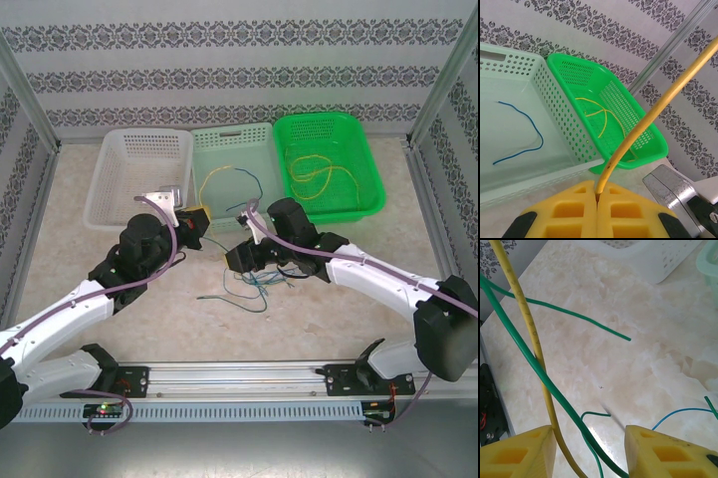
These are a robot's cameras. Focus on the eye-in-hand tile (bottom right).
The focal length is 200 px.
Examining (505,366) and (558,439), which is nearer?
(558,439)

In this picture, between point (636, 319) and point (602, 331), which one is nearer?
point (636, 319)

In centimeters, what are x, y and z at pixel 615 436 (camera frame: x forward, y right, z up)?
(24.5, 2.0, -9.8)

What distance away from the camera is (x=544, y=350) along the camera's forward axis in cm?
37.1

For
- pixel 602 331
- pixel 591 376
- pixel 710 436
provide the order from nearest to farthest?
pixel 710 436
pixel 591 376
pixel 602 331

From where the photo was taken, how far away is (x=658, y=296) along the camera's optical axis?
284mm

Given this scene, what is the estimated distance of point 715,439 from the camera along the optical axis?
0.195 meters

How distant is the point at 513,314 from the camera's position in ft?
1.583

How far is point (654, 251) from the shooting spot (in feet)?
0.691

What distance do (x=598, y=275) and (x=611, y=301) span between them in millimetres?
75

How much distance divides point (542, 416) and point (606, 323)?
18.6cm

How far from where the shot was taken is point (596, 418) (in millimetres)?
267

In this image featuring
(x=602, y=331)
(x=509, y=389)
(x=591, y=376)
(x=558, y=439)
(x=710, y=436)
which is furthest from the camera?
(x=509, y=389)

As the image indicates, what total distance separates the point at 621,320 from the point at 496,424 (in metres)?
0.298

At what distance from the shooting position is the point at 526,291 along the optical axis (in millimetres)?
487

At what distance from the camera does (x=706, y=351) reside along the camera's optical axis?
22.7 cm

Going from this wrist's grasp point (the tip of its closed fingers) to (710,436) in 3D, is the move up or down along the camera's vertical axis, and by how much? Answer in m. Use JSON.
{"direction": "down", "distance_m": 0.041}

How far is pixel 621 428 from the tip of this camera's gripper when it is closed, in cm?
16.4

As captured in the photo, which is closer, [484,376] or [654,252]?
[654,252]

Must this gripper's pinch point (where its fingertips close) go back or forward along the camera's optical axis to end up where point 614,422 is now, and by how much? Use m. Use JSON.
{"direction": "forward", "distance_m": 0.159}

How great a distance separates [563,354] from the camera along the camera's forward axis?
34.2 centimetres

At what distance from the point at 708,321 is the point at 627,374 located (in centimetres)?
11.6

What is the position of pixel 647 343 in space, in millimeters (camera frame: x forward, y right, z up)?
(268, 65, 20)

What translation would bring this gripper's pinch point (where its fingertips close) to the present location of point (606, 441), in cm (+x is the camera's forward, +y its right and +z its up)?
(15.6, 1.3, -7.0)

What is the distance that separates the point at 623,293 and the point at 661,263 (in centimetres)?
8.5

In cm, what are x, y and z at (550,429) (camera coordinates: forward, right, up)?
(8.3, -2.1, -3.1)

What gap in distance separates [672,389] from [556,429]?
17.8 centimetres
